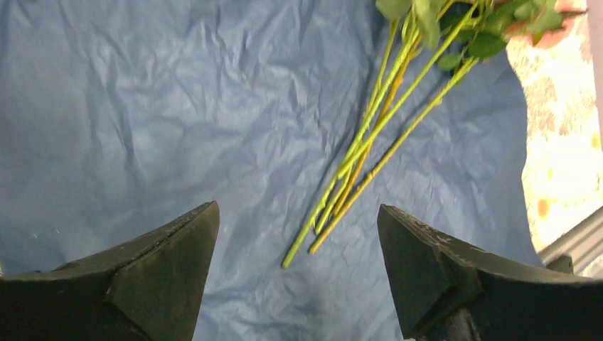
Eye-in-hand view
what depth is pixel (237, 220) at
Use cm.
24.1 cm

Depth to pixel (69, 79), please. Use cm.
19.0 cm

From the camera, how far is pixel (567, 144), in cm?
50.2 cm

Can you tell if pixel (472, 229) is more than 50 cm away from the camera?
Nope

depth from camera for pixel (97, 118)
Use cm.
19.7 cm

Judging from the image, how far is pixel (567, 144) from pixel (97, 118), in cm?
64.8 cm

